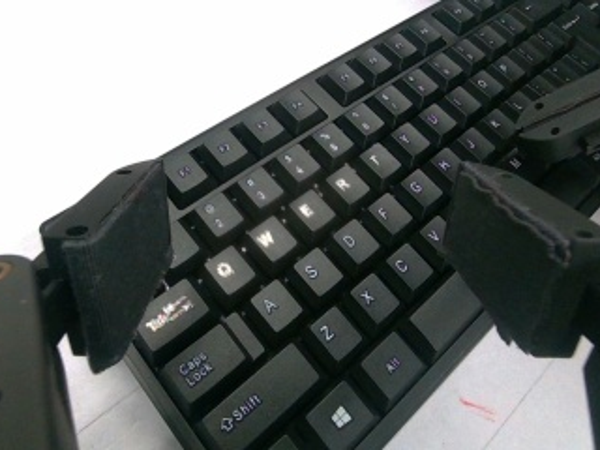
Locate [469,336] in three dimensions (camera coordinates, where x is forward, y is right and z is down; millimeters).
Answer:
(147, 60, 40)

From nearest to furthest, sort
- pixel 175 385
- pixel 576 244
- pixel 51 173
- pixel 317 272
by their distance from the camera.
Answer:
1. pixel 576 244
2. pixel 175 385
3. pixel 317 272
4. pixel 51 173

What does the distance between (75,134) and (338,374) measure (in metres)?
0.15

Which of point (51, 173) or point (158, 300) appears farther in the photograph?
point (51, 173)

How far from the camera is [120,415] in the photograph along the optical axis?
13.0 centimetres

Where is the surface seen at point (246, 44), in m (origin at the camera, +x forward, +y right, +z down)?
(0.214, -0.028, -0.096)

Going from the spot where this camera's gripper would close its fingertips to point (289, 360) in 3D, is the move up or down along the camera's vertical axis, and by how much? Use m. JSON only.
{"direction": "down", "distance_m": 0.047}

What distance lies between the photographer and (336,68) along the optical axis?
0.18 metres

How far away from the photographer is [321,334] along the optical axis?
132 millimetres

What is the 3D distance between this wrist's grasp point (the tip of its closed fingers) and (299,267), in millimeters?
38

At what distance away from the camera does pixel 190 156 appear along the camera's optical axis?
0.15m

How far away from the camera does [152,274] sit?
0.309ft

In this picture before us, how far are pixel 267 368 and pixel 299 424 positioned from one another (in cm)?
1.9

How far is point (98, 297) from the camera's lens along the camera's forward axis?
7.2 cm

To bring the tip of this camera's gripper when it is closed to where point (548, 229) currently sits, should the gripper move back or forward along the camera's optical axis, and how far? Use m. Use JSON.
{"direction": "back", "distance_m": 0.031}

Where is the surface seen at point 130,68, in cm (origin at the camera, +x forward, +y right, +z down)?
(19.3, -8.2, -7.6)

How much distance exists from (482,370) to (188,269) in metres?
0.12

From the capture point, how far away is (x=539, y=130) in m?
0.17

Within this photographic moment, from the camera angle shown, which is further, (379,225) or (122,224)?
(379,225)

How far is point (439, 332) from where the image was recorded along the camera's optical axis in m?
0.14

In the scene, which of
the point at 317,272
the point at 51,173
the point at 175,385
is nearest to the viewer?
the point at 175,385

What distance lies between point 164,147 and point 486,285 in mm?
139

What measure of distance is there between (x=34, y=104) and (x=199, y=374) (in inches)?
5.62

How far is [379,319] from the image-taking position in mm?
137

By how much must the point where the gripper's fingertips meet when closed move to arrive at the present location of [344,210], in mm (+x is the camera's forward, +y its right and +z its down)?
(48, 17, -1)

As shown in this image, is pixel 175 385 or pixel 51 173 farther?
pixel 51 173

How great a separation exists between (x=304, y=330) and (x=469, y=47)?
0.538 ft
